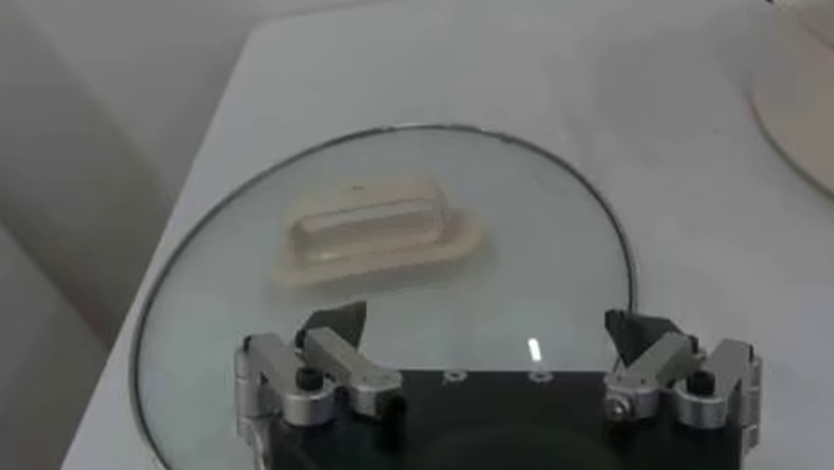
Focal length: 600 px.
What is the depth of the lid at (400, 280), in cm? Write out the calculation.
Physical size ≈ 26.9 cm
Opposite edges: (130, 383), (605, 203)
Size in the image = √((605 - 130)² + (383 - 203)²) = 508 px
Depth = focal length · physical size / size in the image = 600 · 26.9 / 508 = 31.8 cm
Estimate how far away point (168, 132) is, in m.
0.68
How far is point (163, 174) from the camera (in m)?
0.71
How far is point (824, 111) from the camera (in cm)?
31.1
